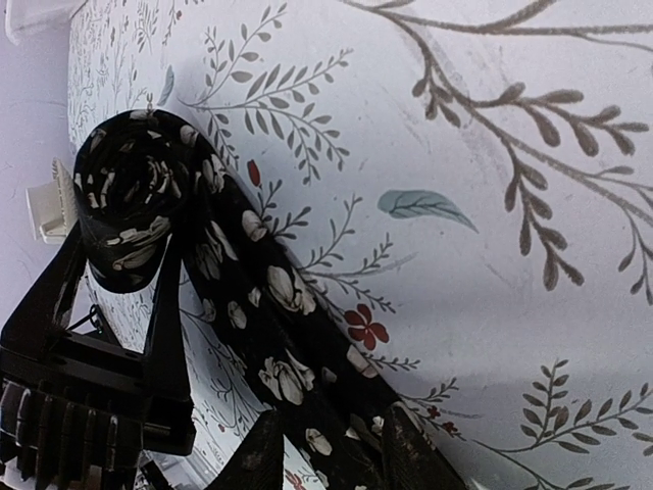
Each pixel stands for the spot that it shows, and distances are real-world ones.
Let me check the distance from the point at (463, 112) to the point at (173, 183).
11.1 cm

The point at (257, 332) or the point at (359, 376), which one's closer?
The point at (359, 376)

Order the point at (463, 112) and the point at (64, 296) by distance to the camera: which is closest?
The point at (463, 112)

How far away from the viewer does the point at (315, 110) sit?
9.0 cm

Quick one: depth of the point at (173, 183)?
12.9 cm

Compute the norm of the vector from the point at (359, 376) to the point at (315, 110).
7.6 cm

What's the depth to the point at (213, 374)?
18.9 cm

